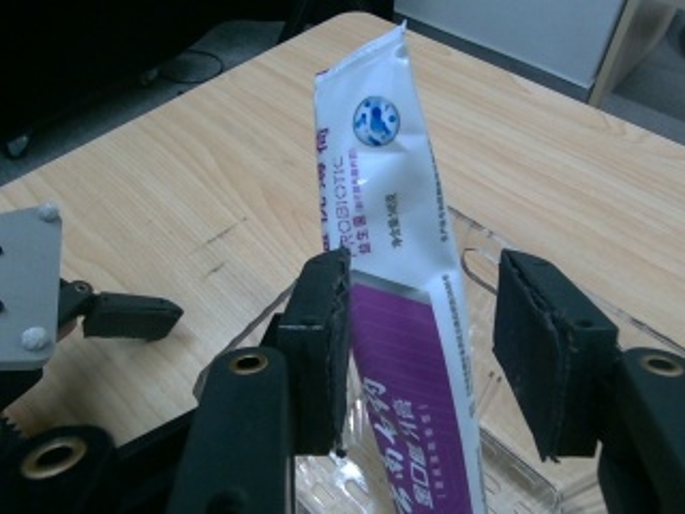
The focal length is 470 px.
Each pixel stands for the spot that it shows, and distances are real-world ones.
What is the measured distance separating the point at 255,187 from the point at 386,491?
0.675 ft

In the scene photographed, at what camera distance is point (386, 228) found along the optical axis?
0.384 ft

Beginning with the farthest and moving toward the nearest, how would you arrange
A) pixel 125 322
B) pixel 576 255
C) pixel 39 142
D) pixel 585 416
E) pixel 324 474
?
pixel 39 142 → pixel 576 255 → pixel 125 322 → pixel 324 474 → pixel 585 416

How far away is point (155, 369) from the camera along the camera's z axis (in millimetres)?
246

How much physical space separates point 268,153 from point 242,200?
0.048m

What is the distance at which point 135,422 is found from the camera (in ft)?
0.755

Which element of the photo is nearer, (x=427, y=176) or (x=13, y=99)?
(x=427, y=176)

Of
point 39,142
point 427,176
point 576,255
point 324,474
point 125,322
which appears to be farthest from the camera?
point 39,142

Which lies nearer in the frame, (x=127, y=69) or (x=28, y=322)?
(x=28, y=322)

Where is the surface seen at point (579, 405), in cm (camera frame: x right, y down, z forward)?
(3.7, 2.3, 6.9)

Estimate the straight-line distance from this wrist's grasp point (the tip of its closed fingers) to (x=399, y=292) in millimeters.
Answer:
12

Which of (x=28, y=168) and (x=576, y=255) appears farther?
(x=28, y=168)

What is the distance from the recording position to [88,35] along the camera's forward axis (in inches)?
49.21

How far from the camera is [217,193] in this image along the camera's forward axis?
0.318 m

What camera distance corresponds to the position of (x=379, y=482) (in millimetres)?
200

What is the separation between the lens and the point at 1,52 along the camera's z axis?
114.0 cm

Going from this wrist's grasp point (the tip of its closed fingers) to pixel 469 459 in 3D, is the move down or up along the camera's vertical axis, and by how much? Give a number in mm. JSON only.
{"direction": "down", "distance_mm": 55}

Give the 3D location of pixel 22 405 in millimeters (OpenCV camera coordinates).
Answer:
(-153, 72, 237)

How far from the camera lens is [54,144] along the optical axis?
132.8 cm

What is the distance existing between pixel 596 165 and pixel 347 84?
0.271 metres

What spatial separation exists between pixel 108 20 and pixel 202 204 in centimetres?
122.8

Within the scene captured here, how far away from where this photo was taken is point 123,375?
9.64 inches

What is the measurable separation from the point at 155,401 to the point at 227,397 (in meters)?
0.196

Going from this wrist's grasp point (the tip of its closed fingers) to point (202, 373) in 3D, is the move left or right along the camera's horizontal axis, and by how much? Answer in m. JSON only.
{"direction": "left", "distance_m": 0.089}

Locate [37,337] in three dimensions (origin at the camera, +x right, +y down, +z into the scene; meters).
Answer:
(-0.079, 0.021, 0.128)

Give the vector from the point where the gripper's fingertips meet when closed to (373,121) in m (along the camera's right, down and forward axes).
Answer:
(-0.011, -0.041, 0.000)
